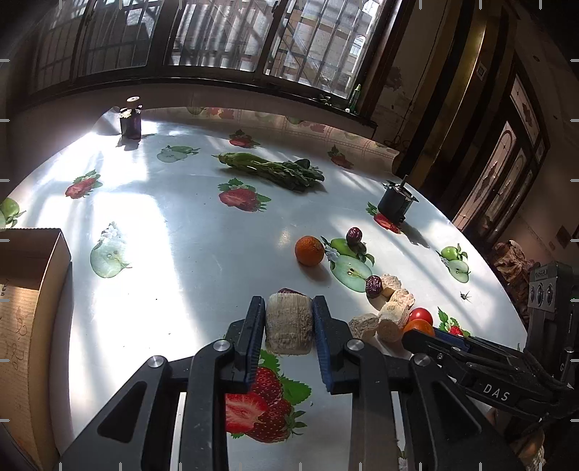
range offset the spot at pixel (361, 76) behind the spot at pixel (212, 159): 65.0 cm
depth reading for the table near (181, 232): 22.3 cm
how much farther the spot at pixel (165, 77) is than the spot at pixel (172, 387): 71.1 cm
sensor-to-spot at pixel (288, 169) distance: 36.3 cm
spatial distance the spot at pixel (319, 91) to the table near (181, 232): 128.1 cm
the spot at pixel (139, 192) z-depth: 25.2 cm
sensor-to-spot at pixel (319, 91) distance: 109.0 cm
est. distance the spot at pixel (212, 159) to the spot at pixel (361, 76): 123.7 cm
